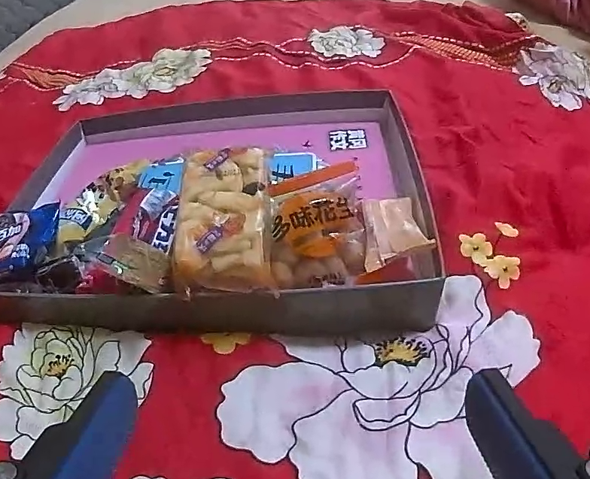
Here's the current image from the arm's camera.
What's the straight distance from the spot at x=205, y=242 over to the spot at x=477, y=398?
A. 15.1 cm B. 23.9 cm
A

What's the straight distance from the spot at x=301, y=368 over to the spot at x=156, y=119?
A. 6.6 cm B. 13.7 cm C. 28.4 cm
C

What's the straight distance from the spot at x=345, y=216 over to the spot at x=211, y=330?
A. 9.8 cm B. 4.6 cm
A

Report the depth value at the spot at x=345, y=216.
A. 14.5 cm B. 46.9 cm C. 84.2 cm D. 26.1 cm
D

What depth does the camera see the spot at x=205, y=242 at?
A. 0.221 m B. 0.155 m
A

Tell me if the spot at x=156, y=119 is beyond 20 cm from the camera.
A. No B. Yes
B

